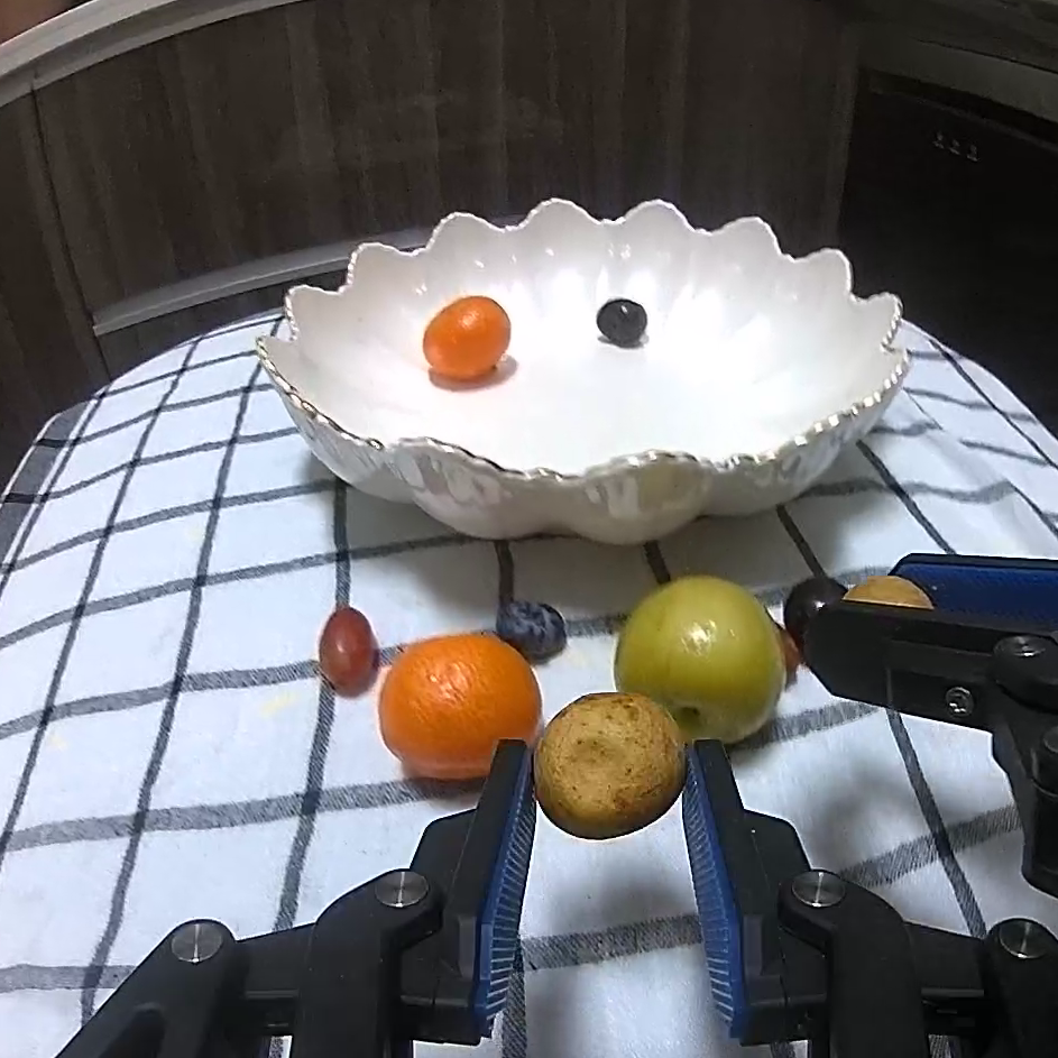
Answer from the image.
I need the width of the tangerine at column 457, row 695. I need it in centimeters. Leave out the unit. 4.2
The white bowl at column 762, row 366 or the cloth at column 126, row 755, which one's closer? cloth
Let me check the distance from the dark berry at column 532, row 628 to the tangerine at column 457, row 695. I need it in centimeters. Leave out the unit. 5.3
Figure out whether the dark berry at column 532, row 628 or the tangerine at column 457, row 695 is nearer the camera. tangerine
